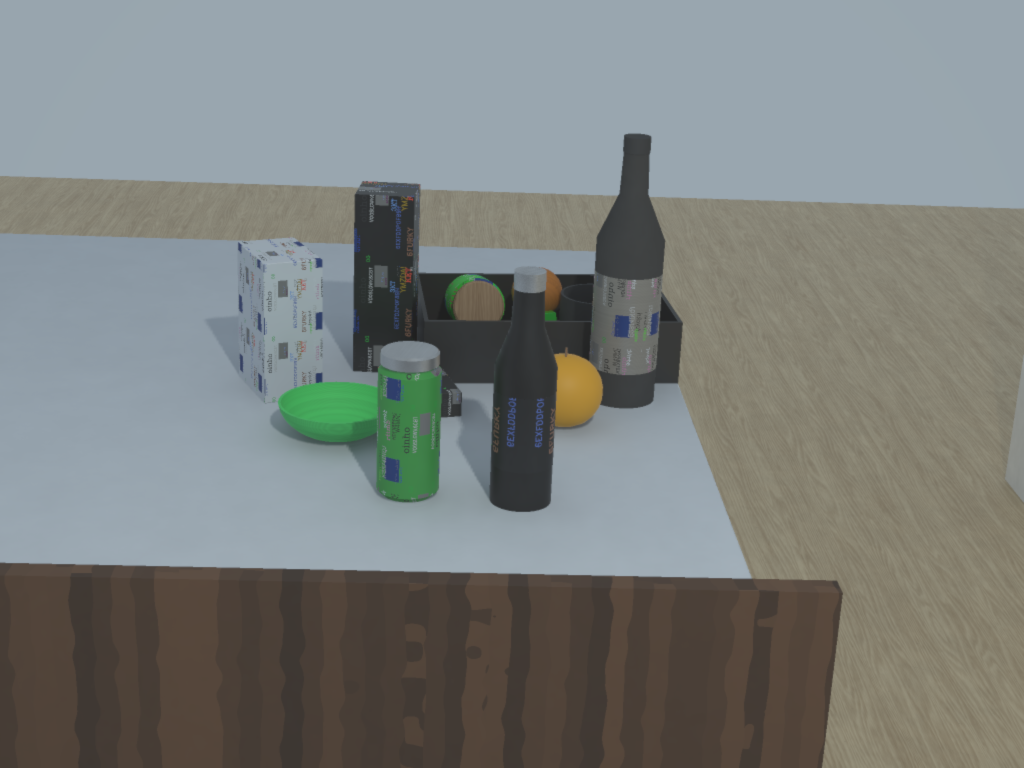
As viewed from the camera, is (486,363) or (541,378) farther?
(486,363)

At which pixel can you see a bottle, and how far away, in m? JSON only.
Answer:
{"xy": [628, 286], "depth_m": 1.834}

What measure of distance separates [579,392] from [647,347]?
0.128 meters

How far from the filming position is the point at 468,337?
1.921 meters

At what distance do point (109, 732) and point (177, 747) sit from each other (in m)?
0.050

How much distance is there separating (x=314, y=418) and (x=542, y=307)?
1.173ft

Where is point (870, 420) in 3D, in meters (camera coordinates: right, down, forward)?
(0.894, 0.091, 4.180)

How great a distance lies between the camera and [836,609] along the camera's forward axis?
1.208m

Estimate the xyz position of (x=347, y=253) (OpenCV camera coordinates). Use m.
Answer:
(-0.240, -0.190, 2.447)

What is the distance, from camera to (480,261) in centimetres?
243.6

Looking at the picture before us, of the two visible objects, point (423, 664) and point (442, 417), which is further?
point (442, 417)

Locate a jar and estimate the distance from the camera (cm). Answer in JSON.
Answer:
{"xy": [408, 421], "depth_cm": 157.8}

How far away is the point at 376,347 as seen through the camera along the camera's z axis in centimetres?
195.1

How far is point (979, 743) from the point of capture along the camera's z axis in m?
2.764

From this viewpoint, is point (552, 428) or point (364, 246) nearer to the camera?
point (552, 428)

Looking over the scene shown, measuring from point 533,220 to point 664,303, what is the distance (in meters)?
3.969

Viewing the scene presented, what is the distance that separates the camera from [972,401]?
434.4 centimetres

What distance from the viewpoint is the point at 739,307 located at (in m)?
5.054

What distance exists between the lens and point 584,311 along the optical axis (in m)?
1.985
